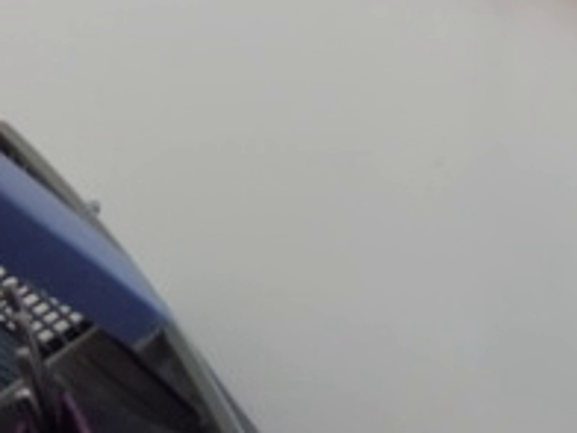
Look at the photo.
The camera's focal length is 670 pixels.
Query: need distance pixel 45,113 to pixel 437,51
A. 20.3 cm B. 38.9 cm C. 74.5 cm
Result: A
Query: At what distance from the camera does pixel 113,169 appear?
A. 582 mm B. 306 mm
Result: B
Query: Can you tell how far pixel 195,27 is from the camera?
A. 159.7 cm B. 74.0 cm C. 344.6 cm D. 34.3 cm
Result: D
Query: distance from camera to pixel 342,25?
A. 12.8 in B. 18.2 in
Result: A
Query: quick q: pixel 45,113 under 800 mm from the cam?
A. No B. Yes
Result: B
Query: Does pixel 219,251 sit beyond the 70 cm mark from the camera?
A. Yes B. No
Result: B
